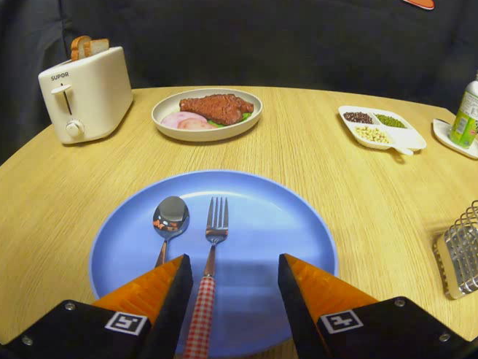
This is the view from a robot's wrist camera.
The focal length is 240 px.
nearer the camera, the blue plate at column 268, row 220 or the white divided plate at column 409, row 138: blue plate
